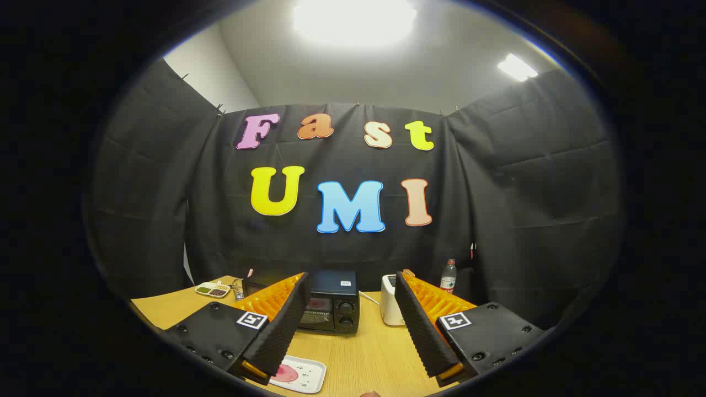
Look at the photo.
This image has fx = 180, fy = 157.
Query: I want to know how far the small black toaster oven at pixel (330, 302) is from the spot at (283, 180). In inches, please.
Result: 31.9 inches
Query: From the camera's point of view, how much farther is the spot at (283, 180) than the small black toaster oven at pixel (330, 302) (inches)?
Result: 22.6 inches
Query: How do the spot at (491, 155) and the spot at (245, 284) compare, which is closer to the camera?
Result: The spot at (245, 284)
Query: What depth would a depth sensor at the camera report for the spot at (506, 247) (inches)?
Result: 24.6 inches
